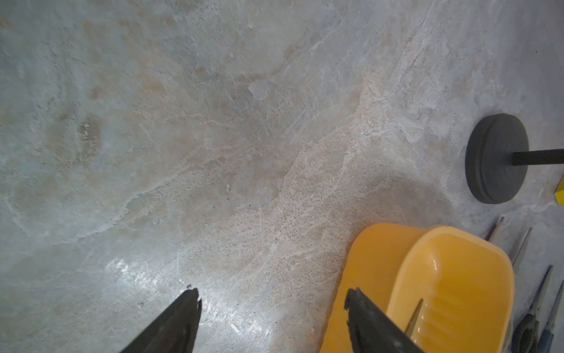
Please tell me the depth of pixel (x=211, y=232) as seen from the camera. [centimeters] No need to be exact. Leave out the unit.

16

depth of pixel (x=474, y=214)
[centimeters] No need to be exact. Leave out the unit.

26

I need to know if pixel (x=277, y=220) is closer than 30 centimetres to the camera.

yes

